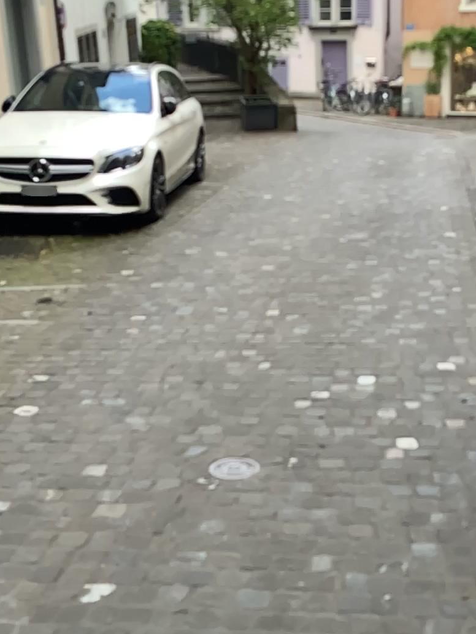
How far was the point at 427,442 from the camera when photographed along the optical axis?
3.78 metres

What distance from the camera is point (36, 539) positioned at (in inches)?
125

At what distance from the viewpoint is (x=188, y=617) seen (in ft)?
8.93

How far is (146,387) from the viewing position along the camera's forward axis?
455 centimetres

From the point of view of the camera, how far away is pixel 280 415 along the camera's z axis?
4.13 metres

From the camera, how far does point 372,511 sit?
128 inches

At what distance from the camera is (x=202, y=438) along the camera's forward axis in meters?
3.93

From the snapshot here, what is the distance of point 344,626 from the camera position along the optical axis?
8.68 feet

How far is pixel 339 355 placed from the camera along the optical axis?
15.9 ft
